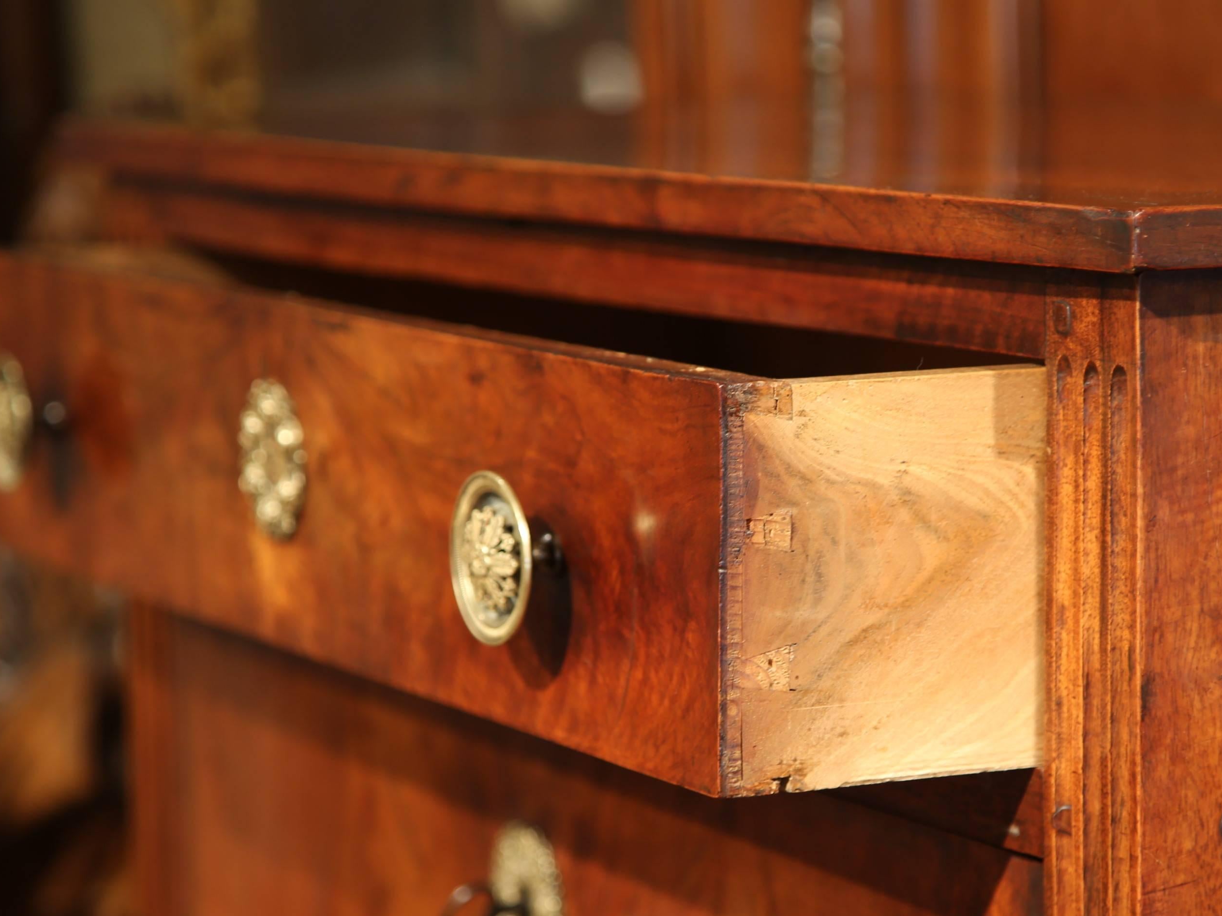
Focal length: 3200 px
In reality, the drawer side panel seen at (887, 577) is fourteen centimetres wide.
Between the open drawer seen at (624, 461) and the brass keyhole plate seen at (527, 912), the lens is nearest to the open drawer.
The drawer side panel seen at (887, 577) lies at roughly one hundred four centimetres from the camera.
